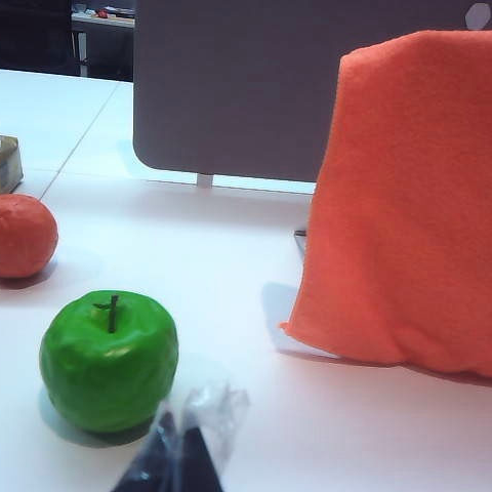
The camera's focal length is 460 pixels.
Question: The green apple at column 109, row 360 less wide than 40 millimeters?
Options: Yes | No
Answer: No

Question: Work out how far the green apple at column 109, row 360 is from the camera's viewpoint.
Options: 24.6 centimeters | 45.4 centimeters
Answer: 24.6 centimeters

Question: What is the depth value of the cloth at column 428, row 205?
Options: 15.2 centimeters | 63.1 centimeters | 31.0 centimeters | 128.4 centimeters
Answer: 31.0 centimeters

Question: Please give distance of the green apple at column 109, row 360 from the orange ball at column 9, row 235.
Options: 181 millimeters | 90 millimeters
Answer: 181 millimeters

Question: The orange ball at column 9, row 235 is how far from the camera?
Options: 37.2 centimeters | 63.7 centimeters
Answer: 37.2 centimeters

